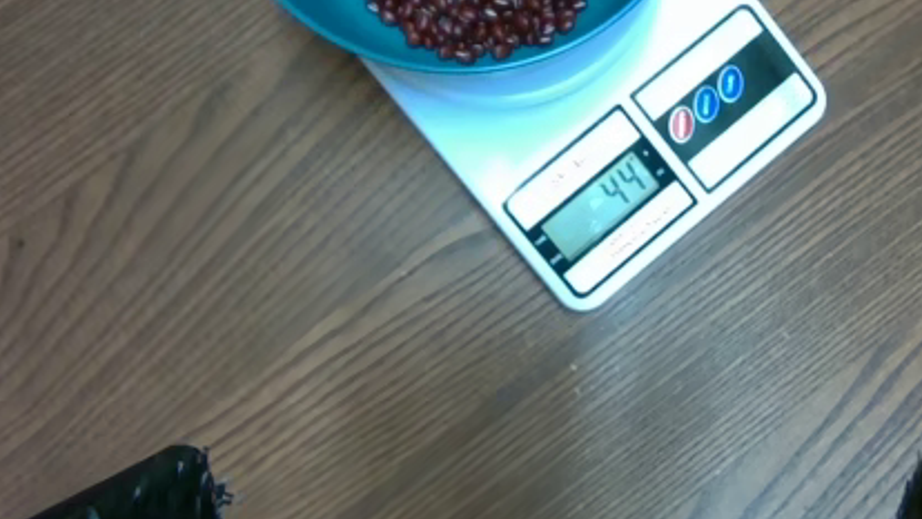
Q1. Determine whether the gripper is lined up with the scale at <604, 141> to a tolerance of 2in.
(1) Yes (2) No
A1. 1

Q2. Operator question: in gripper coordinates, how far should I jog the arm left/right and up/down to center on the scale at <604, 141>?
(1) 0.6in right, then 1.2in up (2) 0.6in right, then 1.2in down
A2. 2

